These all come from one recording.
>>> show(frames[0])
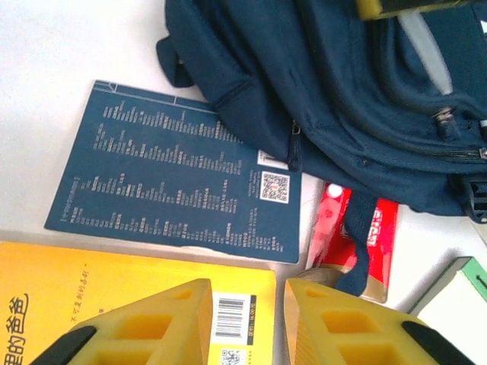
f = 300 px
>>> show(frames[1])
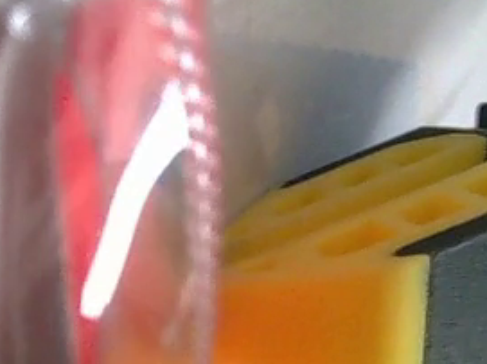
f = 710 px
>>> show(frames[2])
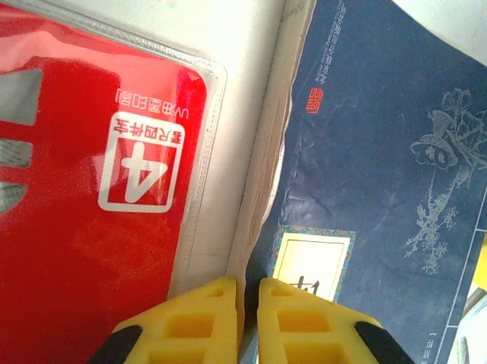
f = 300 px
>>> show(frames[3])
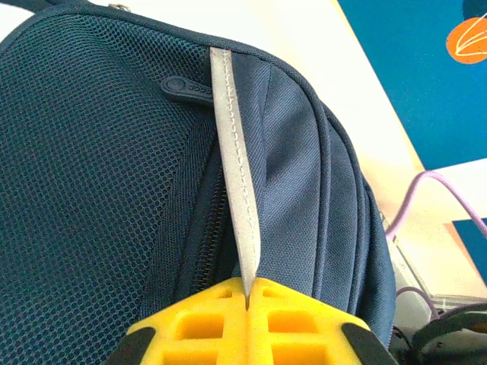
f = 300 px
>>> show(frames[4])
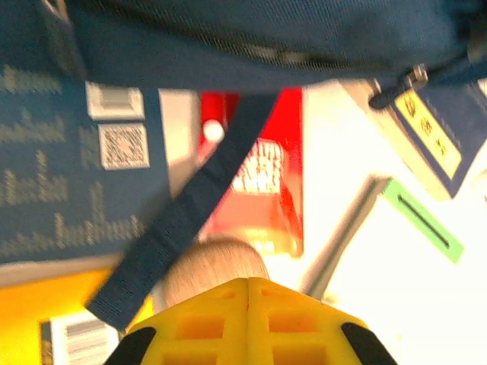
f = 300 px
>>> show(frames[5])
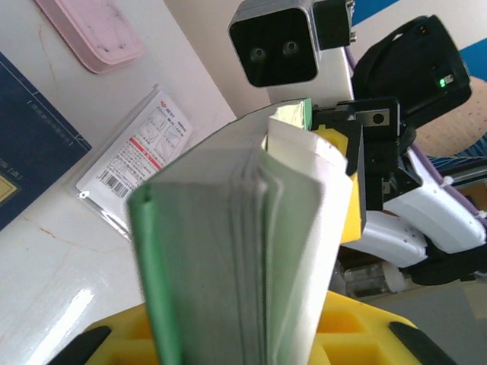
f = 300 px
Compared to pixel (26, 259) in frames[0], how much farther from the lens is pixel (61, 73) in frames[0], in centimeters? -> By about 5.2 centimeters.
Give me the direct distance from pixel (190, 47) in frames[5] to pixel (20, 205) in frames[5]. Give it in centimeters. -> That's roughly 42.7 centimeters.
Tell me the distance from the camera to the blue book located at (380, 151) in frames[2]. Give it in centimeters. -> Approximately 10.2 centimeters.
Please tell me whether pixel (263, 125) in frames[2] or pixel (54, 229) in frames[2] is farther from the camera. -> The more distant is pixel (263, 125) in frames[2].
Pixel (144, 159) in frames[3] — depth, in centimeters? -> Depth: 12.4 centimeters.
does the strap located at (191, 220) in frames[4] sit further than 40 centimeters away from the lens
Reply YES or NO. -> NO
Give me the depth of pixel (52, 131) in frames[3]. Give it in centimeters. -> It's 12.4 centimeters away.
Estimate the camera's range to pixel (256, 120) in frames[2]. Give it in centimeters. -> Pixel (256, 120) in frames[2] sits about 8.8 centimeters away.
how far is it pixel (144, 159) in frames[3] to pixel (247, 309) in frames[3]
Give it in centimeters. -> Estimated: 7.8 centimeters.
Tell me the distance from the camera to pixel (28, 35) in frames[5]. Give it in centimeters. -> Approximately 28.7 centimeters.
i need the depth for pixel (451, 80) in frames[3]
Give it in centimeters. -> It's about 45.6 centimeters away.
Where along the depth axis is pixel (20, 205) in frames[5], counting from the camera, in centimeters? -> Around 22.7 centimeters.
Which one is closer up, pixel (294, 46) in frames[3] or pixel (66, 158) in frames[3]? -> The closer one is pixel (66, 158) in frames[3].
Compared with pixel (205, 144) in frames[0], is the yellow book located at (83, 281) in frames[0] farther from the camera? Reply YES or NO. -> NO
